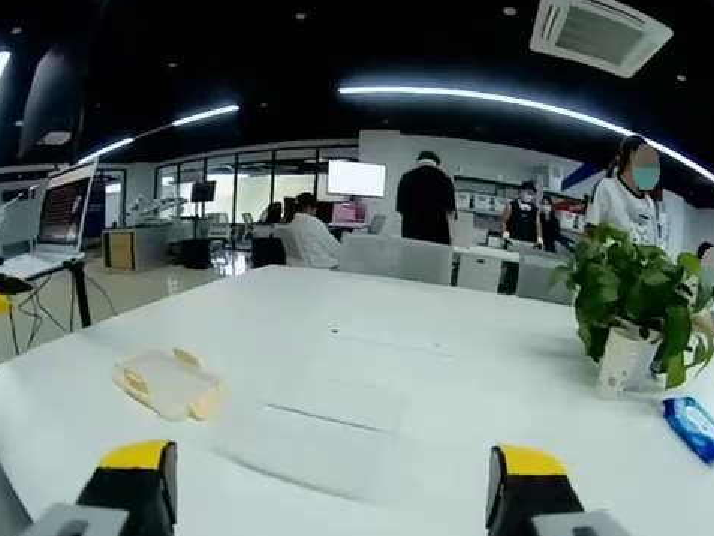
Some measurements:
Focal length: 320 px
Okay, pixel (264,291) versus pixel (569,249): which one's closer to the camera? Pixel (264,291).
Okay, pixel (554,87) versus pixel (538,457): which one's closer to the camera? Pixel (538,457).
Okay, pixel (500,268) versus pixel (532,289): which one's closer to the camera? Pixel (532,289).
i need the depth for pixel (89,475)
Answer in m. About 0.17 metres.
For the log: distance between pixel (264,291) and pixel (500,268)? Answer in m. About 2.43 metres.
